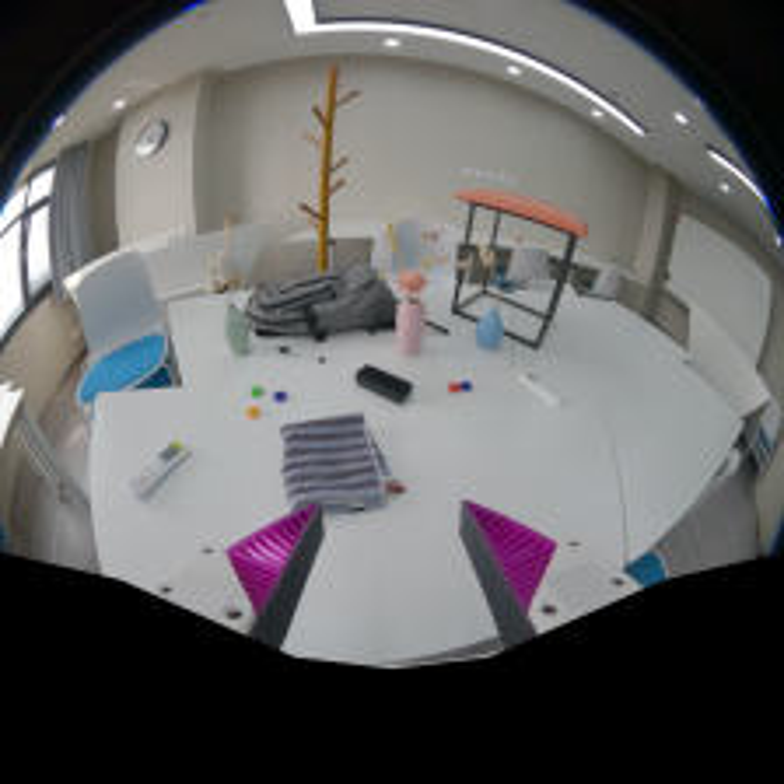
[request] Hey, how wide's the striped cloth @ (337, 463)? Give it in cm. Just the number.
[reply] 17.3
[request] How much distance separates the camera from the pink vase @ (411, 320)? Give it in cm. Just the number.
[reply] 77.2
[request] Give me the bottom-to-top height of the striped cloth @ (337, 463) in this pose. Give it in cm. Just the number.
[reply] 3.7
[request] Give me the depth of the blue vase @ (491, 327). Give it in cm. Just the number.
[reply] 86.1
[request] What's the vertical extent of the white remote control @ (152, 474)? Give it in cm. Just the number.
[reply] 2.9
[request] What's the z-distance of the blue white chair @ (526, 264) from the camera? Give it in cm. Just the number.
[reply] 235.1
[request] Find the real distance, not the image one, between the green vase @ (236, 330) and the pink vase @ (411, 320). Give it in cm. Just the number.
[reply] 46.6
